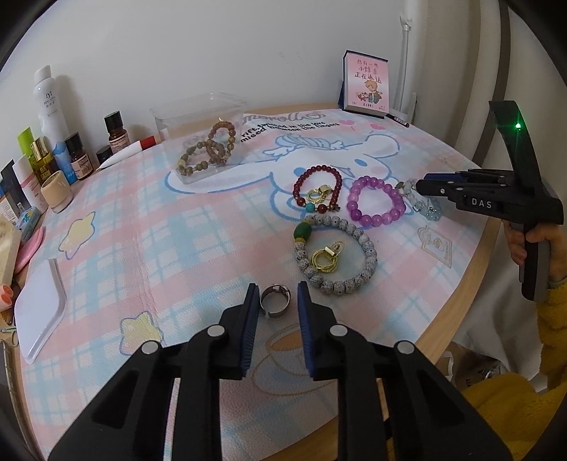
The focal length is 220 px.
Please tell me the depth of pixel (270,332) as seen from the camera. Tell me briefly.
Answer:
Around 115 millimeters.
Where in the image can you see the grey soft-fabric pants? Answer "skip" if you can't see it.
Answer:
skip
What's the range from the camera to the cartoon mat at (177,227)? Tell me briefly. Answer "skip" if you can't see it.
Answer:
I'd estimate 168 millimeters.
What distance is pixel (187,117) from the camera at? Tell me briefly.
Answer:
That's 166 millimeters.
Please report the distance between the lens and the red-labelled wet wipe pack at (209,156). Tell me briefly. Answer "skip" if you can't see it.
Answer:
skip
